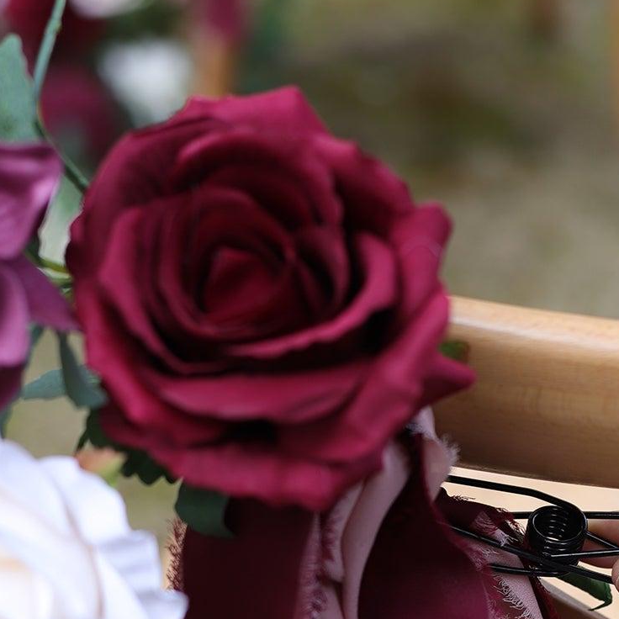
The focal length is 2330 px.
**I'd like to know the width of the deep red rose at (260, 301).**
10.5cm.

**Estimate how far from the lens the deep red rose at (260, 301) is.**
60.2cm.

